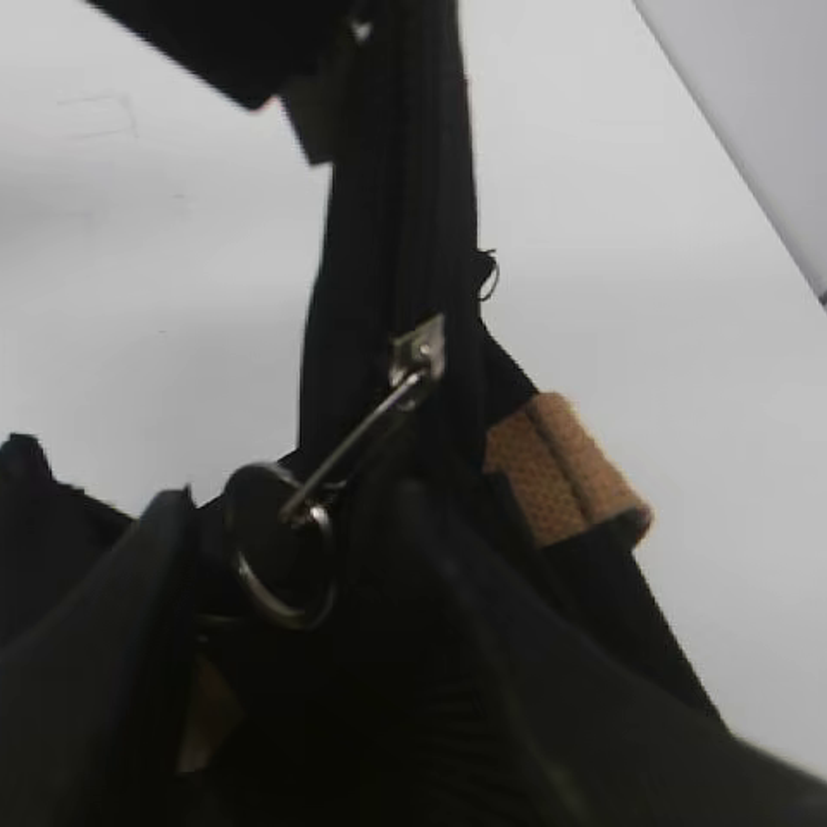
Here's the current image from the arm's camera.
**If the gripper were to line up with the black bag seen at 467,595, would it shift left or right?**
right

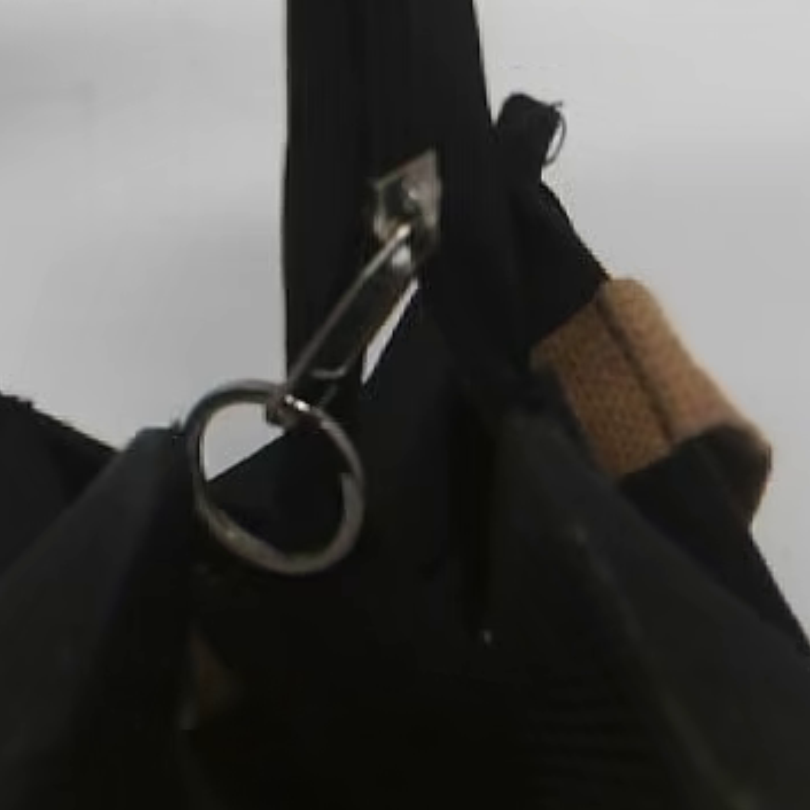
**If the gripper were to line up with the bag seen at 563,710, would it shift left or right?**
right

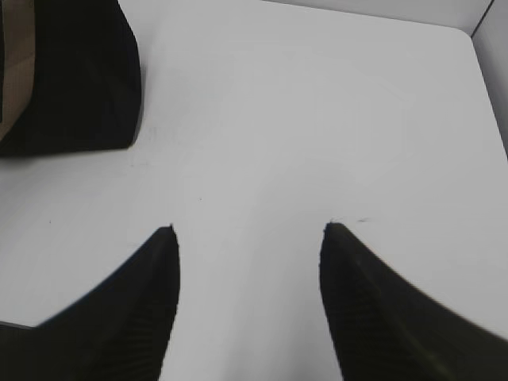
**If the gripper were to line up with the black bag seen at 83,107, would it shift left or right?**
left

